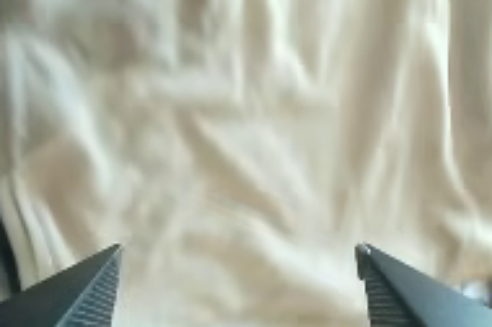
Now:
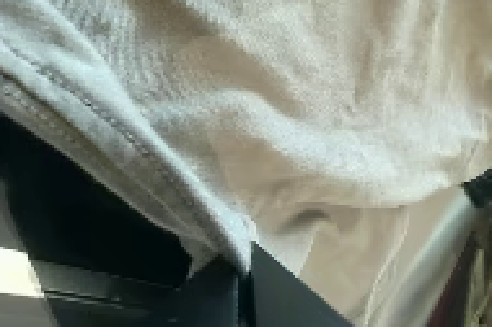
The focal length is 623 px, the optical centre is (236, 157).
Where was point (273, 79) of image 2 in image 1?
[276, 211]
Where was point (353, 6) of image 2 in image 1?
[338, 163]
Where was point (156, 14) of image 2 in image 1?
[204, 157]
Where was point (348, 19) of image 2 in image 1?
[334, 172]
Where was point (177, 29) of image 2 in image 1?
[216, 169]
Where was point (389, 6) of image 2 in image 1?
[365, 165]
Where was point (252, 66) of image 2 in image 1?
[263, 200]
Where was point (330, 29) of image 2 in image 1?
[320, 179]
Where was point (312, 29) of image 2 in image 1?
[307, 177]
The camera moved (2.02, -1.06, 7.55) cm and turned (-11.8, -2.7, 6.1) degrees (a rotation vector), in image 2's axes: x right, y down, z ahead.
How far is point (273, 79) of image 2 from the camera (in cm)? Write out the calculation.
Match in image 1: (276, 211)
Lens distortion: small
With the camera's turn undone = (276, 211) rotated by (11.8, 2.7, -6.1) degrees = (305, 76)
Disparity in x = 305 - 273 = 32 px
Pixels from centre = 305 - 236 = 69 px
Depth = (focal length * move right - pixels from centre * move ahead) / disparity = (623 * 2.02 - 69 * 7.55) / 32 = (1258.46 - 520.95) / 32 = 737.51 / 32 = 23.0 cm
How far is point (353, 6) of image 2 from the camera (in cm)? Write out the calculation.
Match in image 1: (338, 163)
Lens distortion: small
With the camera's turn undone = (338, 163) rotated by (11.8, 2.7, -6.1) degrees = (364, 20)
Disparity in y = 20 - 6 = 14 px
Pixels from centre = 20 - 157 = -137 px
Depth = (focal length * move down - pixels from centre * move ahead) / disparity = (623 * (-1.06) - (-137) * 7.55) / 14 = (-660.38 - (-1034.35)) / 14 = 373.97 / 14 = 26.7 cm
